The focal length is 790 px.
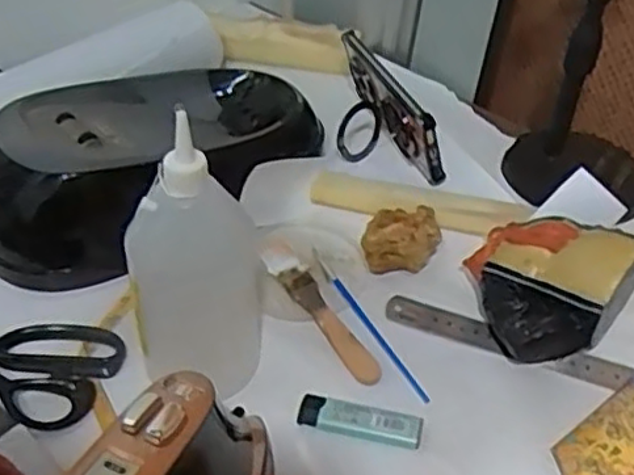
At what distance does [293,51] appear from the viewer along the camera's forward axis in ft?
2.570

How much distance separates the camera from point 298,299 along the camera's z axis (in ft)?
1.874

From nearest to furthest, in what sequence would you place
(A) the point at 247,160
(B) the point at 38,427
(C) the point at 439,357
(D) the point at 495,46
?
(B) the point at 38,427 < (C) the point at 439,357 < (A) the point at 247,160 < (D) the point at 495,46

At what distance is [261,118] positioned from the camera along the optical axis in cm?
66.6

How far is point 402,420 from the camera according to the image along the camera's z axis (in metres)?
0.501

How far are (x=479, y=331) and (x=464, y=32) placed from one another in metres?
0.361

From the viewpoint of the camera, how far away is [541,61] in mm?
773

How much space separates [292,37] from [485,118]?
206 millimetres

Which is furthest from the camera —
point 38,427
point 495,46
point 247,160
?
point 495,46

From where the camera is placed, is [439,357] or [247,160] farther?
[247,160]

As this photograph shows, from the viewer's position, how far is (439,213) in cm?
62.7

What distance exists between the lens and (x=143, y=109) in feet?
2.125

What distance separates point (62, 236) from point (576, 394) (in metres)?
0.383

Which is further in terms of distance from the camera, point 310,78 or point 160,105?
point 310,78

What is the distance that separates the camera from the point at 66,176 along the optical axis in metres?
0.537

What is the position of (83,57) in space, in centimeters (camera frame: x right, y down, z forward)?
(-19.2, -14.8, 65.0)

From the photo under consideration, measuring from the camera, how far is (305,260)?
601mm

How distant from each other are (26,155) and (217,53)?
0.812 feet

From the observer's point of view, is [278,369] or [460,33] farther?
[460,33]

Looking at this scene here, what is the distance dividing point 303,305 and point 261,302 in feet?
0.100

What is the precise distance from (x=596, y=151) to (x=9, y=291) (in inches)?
19.90

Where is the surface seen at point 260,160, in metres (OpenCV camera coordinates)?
(-0.044, -0.060, 0.612)

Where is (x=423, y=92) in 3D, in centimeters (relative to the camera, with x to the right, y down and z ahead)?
(10.9, -14.8, 80.6)
